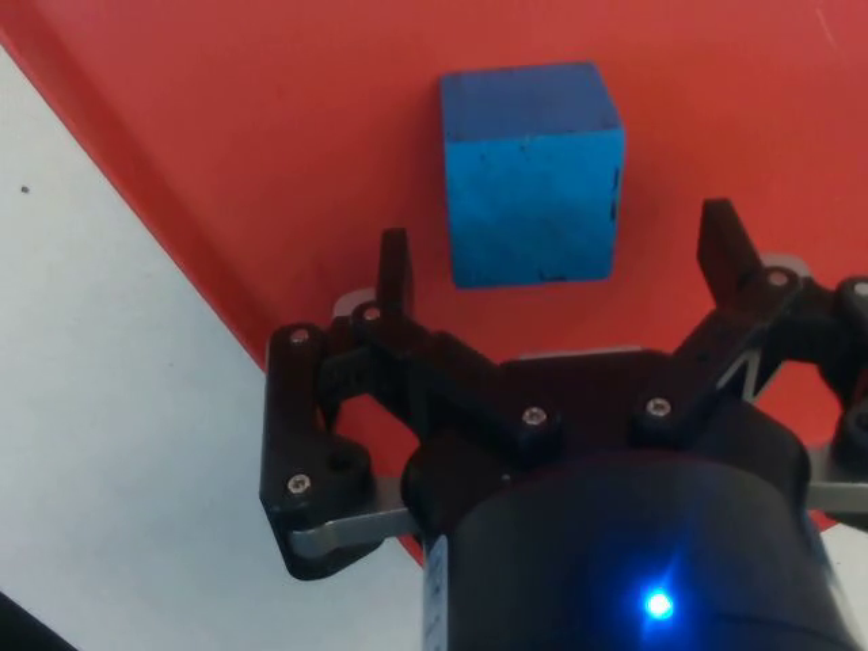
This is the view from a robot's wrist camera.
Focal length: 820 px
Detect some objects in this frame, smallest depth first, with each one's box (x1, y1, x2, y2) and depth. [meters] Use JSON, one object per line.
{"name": "blue cube", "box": [441, 64, 625, 288], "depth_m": 0.220}
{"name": "red tray", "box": [0, 0, 868, 362], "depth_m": 0.273}

